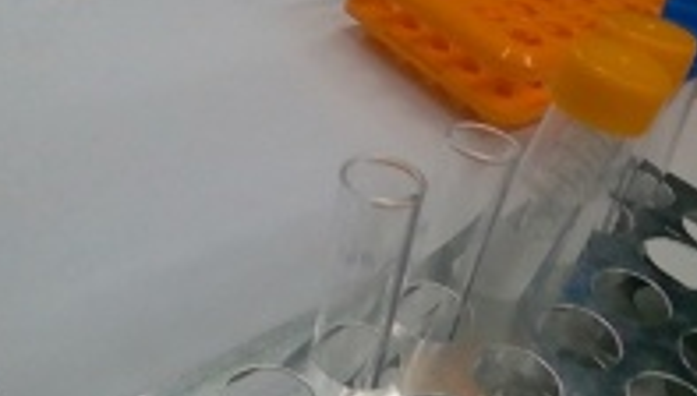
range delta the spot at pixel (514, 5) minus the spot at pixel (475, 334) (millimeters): 220
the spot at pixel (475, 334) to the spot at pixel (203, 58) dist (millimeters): 258
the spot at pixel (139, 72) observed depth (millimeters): 362
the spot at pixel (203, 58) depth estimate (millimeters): 384
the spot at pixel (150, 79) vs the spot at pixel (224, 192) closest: spot at pixel (224, 192)
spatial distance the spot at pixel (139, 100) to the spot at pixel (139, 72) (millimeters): 26
